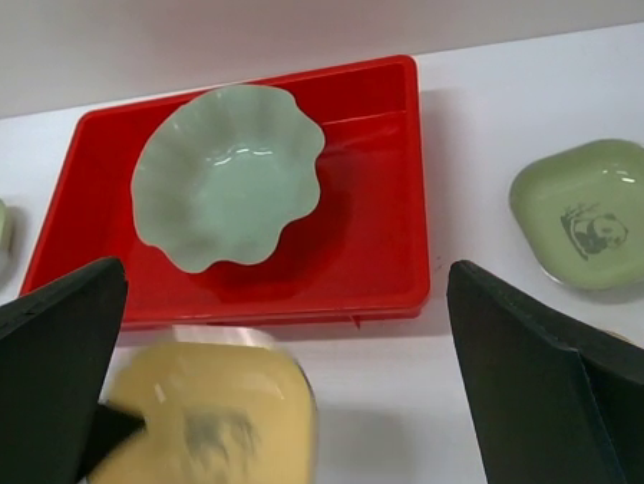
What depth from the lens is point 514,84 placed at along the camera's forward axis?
0.64 meters

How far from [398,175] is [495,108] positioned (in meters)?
0.14

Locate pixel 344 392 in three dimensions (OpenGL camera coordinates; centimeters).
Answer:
(2.1, -13.9, -53.5)

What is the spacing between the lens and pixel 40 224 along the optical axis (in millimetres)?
750

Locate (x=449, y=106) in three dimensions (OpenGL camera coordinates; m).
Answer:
(0.149, 0.158, -0.652)

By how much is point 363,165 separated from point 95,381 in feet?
1.75

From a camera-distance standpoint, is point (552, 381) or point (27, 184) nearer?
point (552, 381)

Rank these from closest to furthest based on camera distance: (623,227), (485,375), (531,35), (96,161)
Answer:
1. (485,375)
2. (623,227)
3. (531,35)
4. (96,161)

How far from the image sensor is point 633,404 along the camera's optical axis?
0.219 feet

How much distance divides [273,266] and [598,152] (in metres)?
0.35

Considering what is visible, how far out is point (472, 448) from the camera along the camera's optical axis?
0.48 meters

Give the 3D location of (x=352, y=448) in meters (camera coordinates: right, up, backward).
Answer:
(0.026, -0.182, -0.511)

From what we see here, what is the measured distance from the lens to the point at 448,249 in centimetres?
57.3

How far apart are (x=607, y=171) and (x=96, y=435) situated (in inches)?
19.67

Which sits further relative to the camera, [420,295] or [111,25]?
[111,25]

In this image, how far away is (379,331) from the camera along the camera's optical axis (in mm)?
554

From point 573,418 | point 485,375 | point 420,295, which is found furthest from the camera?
point 420,295

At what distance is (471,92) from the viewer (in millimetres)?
654

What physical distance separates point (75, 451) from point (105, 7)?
2.215 ft

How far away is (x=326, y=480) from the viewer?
0.51 meters

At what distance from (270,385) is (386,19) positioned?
0.47 meters

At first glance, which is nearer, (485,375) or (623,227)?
(485,375)

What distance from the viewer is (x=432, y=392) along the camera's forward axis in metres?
0.51
